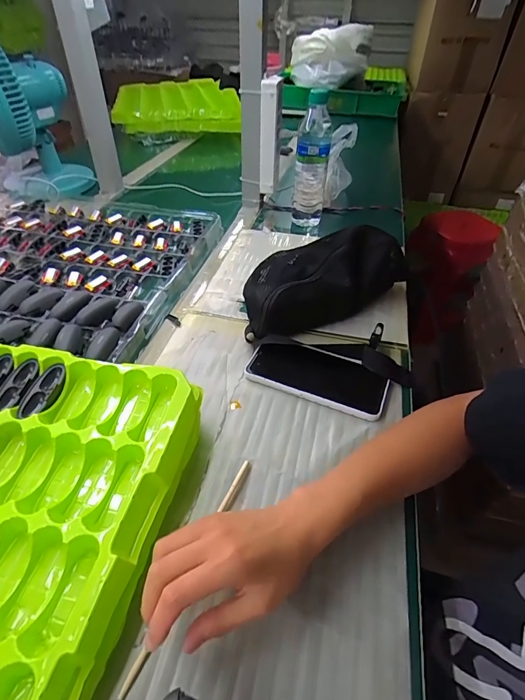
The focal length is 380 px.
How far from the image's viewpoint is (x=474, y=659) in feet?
0.993

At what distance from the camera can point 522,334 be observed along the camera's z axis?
0.800 m

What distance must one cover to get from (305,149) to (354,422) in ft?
1.630

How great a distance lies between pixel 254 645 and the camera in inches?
10.74

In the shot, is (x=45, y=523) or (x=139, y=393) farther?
(x=139, y=393)

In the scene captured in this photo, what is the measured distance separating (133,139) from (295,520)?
127.5 centimetres

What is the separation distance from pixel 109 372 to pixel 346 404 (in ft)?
0.845

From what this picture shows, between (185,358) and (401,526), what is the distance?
307mm

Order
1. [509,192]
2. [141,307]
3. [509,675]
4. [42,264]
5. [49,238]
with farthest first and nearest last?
1. [509,192]
2. [49,238]
3. [42,264]
4. [141,307]
5. [509,675]

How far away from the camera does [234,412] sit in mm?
429

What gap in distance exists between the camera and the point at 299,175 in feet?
2.336

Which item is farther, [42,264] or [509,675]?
[42,264]

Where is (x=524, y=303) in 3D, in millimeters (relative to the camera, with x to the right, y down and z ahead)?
(559, -99, 822)

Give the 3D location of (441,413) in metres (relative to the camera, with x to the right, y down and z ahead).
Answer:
(0.173, 0.062, 0.370)

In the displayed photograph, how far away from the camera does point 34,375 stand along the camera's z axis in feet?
1.282

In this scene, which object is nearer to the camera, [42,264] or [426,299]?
[42,264]

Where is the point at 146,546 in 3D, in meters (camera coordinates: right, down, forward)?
(-0.094, 0.160, 0.305)

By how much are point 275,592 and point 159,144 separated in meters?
1.275

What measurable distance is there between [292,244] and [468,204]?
1801 millimetres

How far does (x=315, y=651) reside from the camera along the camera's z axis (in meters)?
0.270

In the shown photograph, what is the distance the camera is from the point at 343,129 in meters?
0.788

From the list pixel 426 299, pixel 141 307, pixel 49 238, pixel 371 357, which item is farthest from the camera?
pixel 426 299

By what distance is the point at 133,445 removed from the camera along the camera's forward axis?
32.9 centimetres
